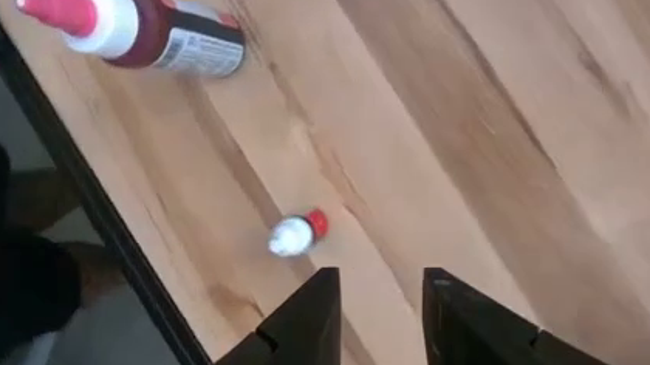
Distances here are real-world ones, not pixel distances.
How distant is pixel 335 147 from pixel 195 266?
0.11 m

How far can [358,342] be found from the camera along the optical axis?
26.9cm

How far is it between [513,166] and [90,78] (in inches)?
9.66

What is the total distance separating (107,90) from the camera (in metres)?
0.30

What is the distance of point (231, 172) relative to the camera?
28.3 centimetres

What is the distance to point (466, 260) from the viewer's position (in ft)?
0.81

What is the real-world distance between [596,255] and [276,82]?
0.18 meters

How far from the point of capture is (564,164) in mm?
226

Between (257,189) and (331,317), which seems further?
(257,189)

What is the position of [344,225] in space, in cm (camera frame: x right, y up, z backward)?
(1.0, -2.3, -26.5)

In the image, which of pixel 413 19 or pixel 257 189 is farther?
pixel 257 189

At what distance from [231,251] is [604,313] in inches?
7.67

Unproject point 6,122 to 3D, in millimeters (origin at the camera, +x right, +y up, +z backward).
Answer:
(-207, 39, -331)

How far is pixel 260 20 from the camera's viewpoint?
0.27m

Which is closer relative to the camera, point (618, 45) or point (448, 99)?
point (618, 45)

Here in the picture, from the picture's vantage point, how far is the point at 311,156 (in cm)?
26.6

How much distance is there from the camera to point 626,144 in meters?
0.21

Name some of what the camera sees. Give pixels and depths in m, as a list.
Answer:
- small white-capped bottle [296, 235]: 0.236 m
- red-capped bottle [136, 28]: 0.193 m
